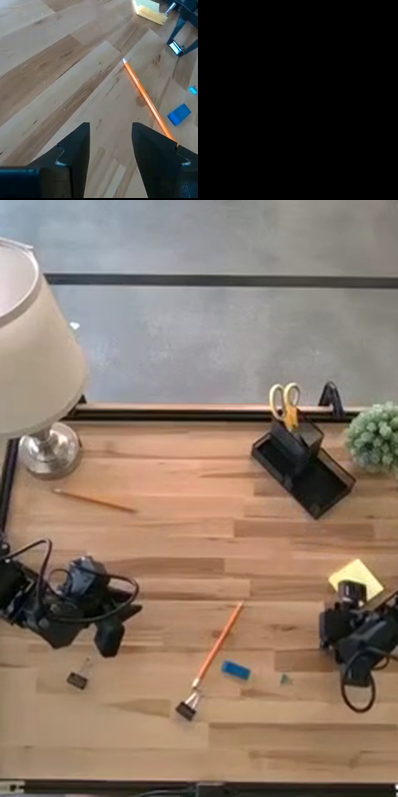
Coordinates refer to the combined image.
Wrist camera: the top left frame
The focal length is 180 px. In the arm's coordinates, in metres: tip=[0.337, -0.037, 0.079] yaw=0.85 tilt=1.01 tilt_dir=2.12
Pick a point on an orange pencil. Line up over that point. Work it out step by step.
Orange pencil: pixel (143, 99)
Where the gripper would land: (68, 166)
Offset right in the image ~ 0.111 m
Offset up in the image ~ 0.113 m
Image right, in the arm's axes = (cos(yaw), sin(yaw)) = (cos(0.85), sin(0.85)) = (0.660, 0.751)
Image up, in the arm's axes = (-sin(yaw), cos(yaw)) = (-0.751, 0.660)
Move = offset right * image right + offset up * image up = 0.111 * (0.660, 0.751) + 0.113 * (-0.751, 0.660) = (-0.012, 0.158) m
Goal = tip + move = (0.337, -0.037) + (-0.012, 0.158) = (0.325, 0.121) m
Distance to move = sqrt((-0.012)**2 + 0.158**2) = 0.158 m
Lined up to begin with (within 0.02 m)? 0.158 >= 0.02, so no
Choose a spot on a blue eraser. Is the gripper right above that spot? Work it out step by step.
Blue eraser: pixel (179, 114)
Where the gripper would land: (68, 166)
Offset right in the image ~ 0.173 m
Offset up in the image ~ 0.097 m
Image right, in the arm's axes = (cos(yaw), sin(yaw)) = (cos(0.85), sin(0.85)) = (0.660, 0.751)
Image up, in the arm's axes = (-sin(yaw), cos(yaw)) = (-0.751, 0.660)
Move = offset right * image right + offset up * image up = 0.173 * (0.660, 0.751) + 0.097 * (-0.751, 0.660) = (0.041, 0.194) m
Goal = tip + move = (0.337, -0.037) + (0.041, 0.194) = (0.378, 0.157) m
Distance to move = sqrt(0.041**2 + 0.194**2) = 0.198 m
Lined up (within 0.02 m)? 0.198 >= 0.02, so no
